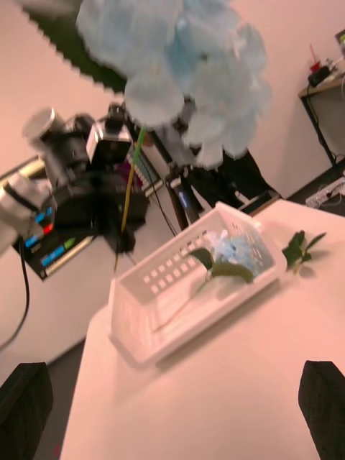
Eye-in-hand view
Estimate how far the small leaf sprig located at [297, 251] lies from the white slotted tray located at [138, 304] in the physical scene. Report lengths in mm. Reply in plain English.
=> The straight-line distance between the white slotted tray located at [138, 304] and the small leaf sprig located at [297, 251] is 423 millimeters.
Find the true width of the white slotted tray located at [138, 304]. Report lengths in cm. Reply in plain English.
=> The white slotted tray located at [138, 304] is roughly 35.6 centimeters across.
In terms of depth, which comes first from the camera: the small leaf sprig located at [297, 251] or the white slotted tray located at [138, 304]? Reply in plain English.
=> Of the two, the small leaf sprig located at [297, 251] and the white slotted tray located at [138, 304], the one nearest the camera is the small leaf sprig.
